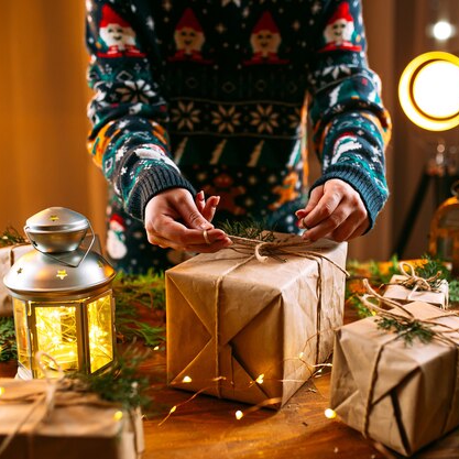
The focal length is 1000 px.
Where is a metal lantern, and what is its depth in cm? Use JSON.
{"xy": [62, 297], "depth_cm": 123.9}
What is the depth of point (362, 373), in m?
1.195
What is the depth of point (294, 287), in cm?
127.6
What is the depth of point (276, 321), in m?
1.256
